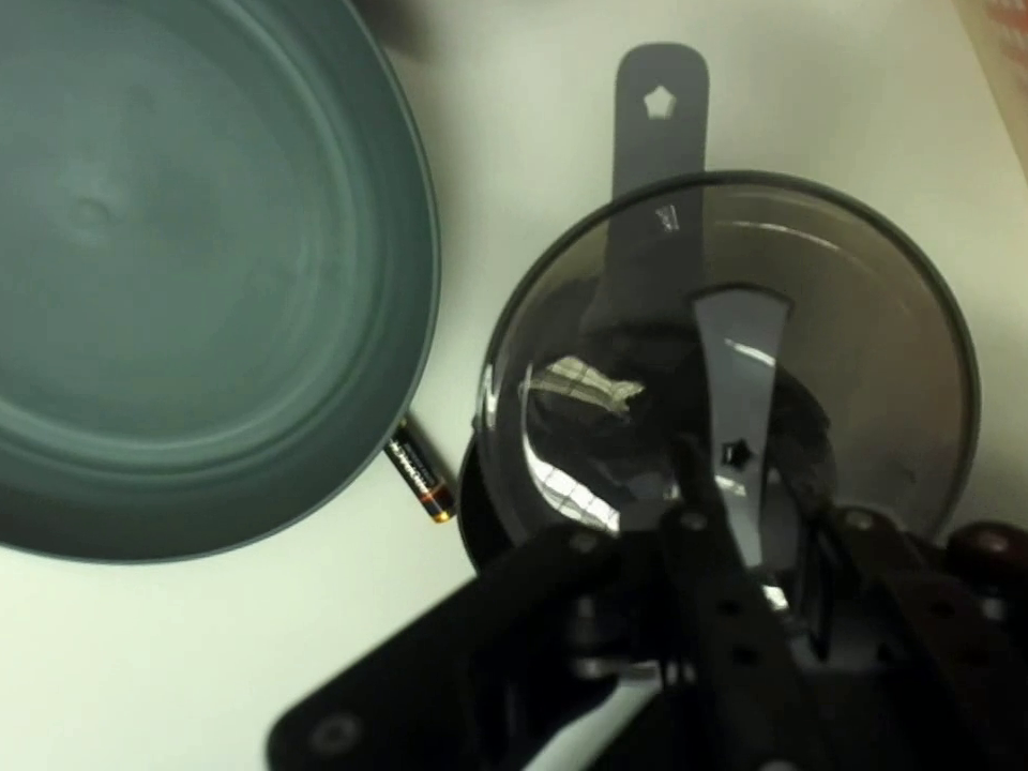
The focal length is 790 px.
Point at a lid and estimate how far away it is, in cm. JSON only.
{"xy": [732, 324], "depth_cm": 16.5}
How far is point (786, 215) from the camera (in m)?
0.168
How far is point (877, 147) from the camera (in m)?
0.268
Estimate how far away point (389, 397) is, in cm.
27.6
